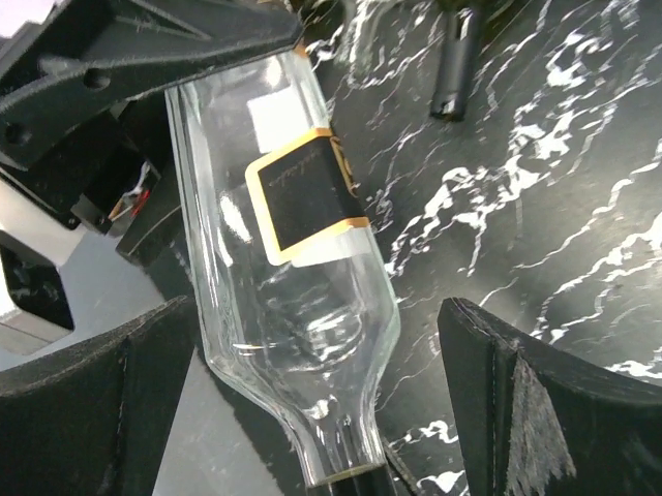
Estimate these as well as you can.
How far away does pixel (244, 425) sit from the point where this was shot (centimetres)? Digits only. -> 47.6
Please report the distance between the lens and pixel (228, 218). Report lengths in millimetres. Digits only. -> 159
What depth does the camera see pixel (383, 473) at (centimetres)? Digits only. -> 15.0
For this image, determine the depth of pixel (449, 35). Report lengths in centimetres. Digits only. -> 33.5
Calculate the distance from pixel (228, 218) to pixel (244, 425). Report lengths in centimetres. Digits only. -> 37.8
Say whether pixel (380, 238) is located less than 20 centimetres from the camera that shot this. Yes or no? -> No
